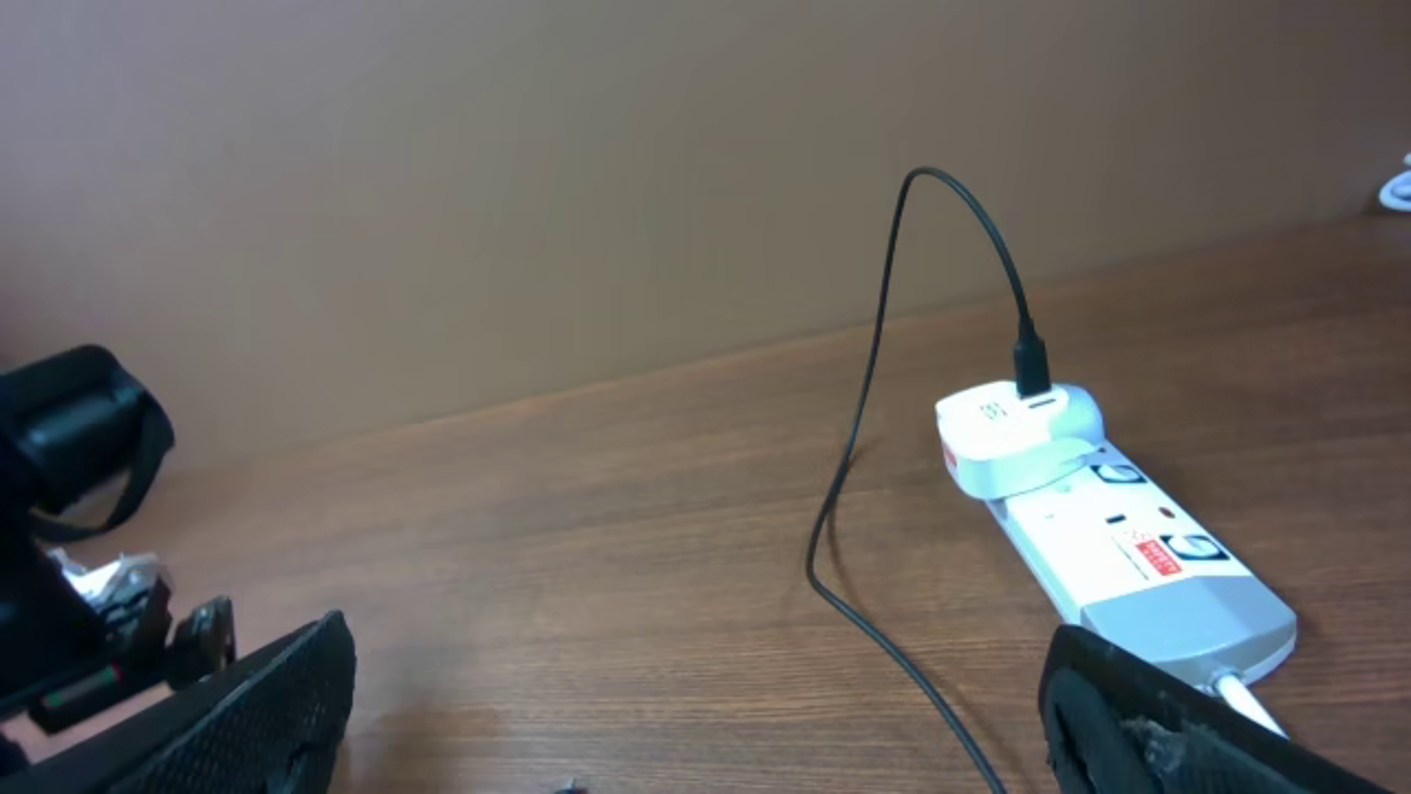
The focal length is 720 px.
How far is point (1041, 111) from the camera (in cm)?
51.1
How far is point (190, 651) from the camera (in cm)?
34.6
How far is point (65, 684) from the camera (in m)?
0.321
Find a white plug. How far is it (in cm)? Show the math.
Position in the image: (1017, 440)
Opposite edges: (945, 453), (1099, 415)
Apparent size = √((1099 − 945)² + (453 − 415)²) = 159 px
Physical size ≈ 6.8 cm
Distance from the camera = focal length × physical size / apparent size = 720 × 6.8 / 159 = 30.8 cm
